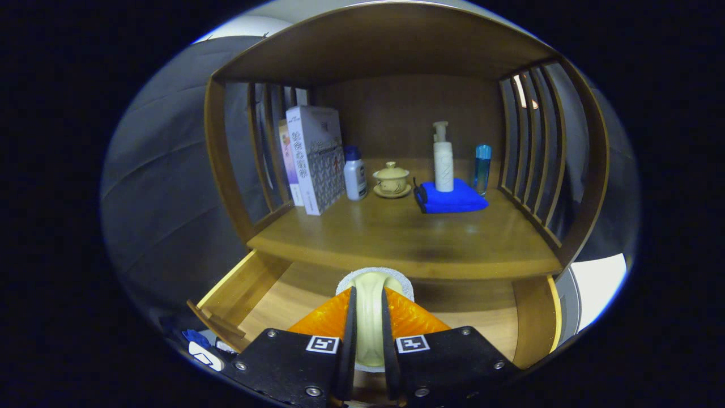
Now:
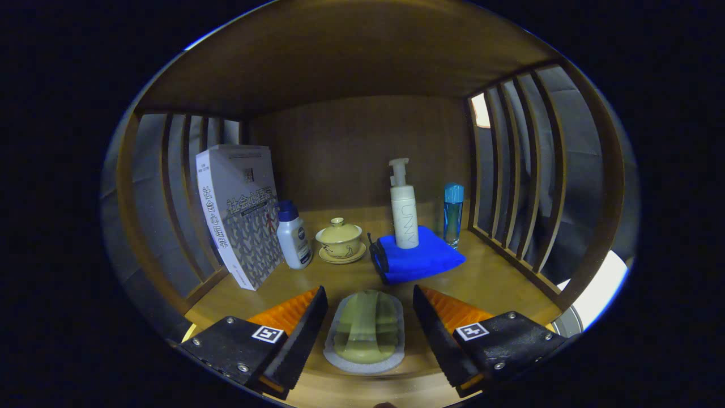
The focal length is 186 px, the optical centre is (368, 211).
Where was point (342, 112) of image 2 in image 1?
[396, 84]
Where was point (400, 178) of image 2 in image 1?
[441, 136]
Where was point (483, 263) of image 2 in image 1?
[503, 212]
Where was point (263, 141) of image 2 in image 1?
[329, 104]
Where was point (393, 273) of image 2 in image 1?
[431, 205]
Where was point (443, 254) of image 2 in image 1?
[472, 198]
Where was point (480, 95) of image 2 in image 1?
[507, 79]
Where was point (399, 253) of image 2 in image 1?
[437, 193]
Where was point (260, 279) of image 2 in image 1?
[324, 206]
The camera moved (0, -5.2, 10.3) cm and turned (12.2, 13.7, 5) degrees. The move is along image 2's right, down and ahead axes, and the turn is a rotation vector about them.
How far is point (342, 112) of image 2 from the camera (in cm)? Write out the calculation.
In image 1: (396, 84)
Lens distortion: too large to triangulate
Depth by eye ≈ 34.7 cm
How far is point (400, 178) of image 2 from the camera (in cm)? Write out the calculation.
In image 1: (441, 136)
Lens distortion: too large to triangulate
Depth by eye ≈ 32.9 cm
